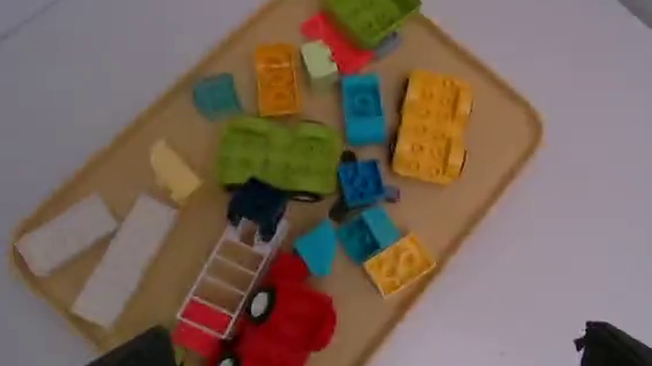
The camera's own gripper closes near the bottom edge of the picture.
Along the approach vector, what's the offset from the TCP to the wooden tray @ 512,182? The wooden tray @ 512,182: 28.7 centimeters.
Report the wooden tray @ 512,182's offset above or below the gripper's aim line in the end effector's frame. Shift 9.9 centimeters down.
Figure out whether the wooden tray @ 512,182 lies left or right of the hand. right
